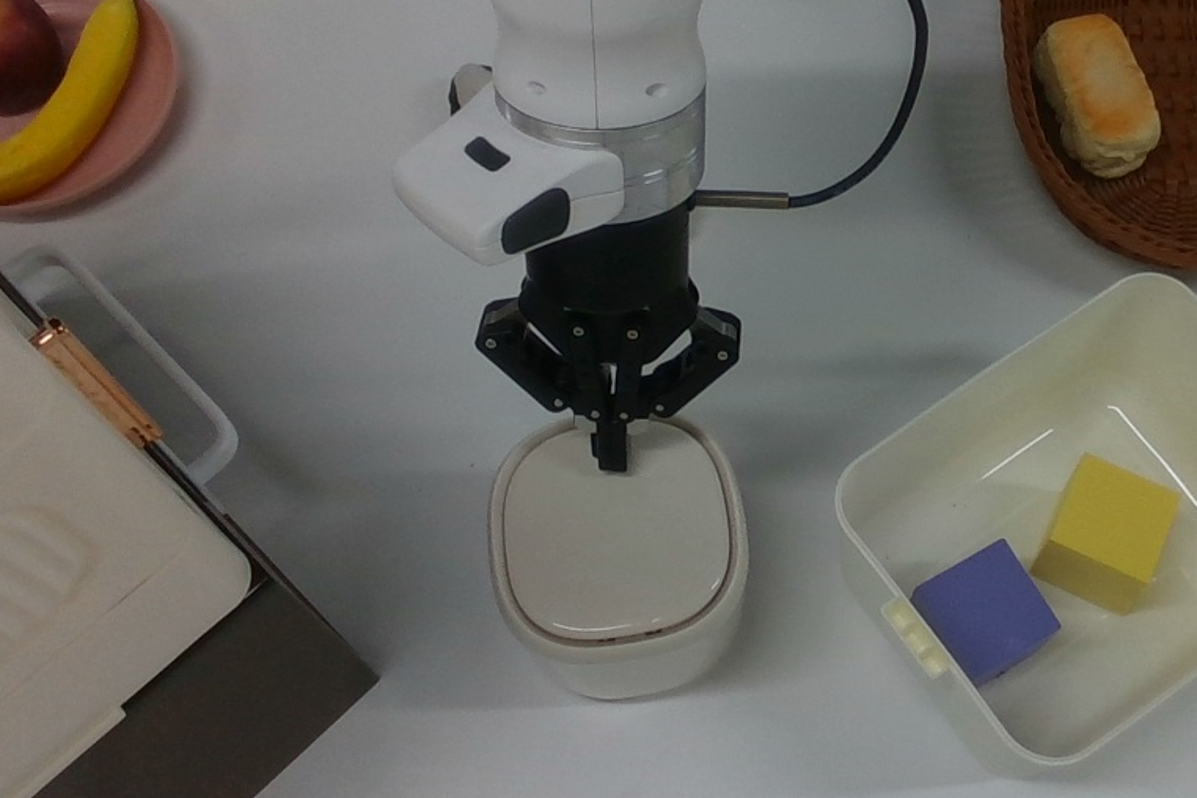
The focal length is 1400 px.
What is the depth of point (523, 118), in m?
0.551
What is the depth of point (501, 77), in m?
0.554
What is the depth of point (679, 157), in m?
0.574
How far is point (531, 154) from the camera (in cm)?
55.0
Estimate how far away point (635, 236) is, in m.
0.593
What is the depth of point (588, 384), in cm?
67.3
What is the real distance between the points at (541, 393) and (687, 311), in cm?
9.0
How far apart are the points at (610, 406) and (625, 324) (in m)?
0.071
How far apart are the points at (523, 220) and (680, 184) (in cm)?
7.2
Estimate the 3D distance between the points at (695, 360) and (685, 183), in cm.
11.1
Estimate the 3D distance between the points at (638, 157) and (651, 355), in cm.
13.6
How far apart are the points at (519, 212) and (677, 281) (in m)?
0.108
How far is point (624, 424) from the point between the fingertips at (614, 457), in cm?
3.5
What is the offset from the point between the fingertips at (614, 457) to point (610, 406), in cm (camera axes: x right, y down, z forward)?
0.1, -2.8, -2.4
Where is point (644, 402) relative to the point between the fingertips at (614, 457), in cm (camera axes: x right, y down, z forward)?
1.9, -3.0, -3.7
